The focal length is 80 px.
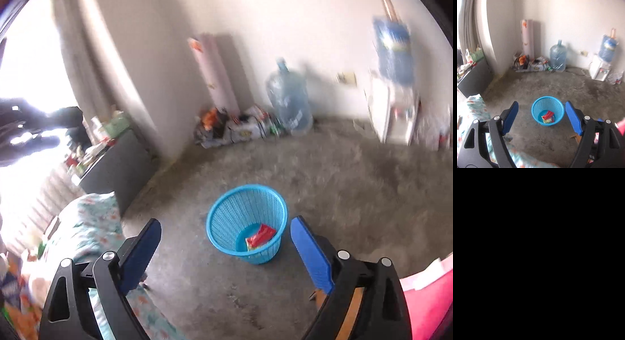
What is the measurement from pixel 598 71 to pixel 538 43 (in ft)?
3.705

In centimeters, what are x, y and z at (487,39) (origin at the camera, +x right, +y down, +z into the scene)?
(-73.0, -59.8, 76.3)

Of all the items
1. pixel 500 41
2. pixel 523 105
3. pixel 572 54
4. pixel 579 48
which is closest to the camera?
pixel 523 105

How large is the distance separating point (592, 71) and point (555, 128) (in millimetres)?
1063

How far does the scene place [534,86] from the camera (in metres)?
1.040

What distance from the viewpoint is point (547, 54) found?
1.359 metres

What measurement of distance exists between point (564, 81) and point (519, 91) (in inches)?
24.82

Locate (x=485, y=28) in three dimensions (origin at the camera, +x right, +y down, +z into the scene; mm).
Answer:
(-722, -703, 644)

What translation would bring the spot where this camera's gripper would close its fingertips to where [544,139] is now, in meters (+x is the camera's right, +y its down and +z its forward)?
(0.022, 0.475, 0.460)

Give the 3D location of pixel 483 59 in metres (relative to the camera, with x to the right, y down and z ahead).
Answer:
(-0.834, -0.355, 0.893)

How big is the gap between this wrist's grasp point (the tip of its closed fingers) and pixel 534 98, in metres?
0.793

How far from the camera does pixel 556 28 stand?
99.1 cm

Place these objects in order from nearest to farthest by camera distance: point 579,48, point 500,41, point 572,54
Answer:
point 500,41
point 579,48
point 572,54

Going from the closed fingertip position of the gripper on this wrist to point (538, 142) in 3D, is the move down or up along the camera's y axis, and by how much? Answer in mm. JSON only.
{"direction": "down", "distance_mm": 492}

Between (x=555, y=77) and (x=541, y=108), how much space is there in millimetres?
573

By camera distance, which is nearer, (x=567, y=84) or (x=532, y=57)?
(x=567, y=84)

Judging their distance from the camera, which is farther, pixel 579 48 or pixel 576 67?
pixel 576 67

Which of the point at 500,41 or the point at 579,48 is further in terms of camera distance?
the point at 579,48

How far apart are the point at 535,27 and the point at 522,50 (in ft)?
1.577

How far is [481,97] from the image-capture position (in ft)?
1.697

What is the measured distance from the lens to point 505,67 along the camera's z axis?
128.3 cm

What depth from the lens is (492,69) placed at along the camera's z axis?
44.91 inches

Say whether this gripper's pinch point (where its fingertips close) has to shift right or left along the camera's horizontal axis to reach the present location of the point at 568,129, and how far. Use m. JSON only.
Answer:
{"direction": "right", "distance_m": 0.265}

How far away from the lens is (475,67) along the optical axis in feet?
2.571

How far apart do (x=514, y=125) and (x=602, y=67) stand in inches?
54.38

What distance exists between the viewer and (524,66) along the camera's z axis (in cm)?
115.4

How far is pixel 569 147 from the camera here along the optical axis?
1.688 ft
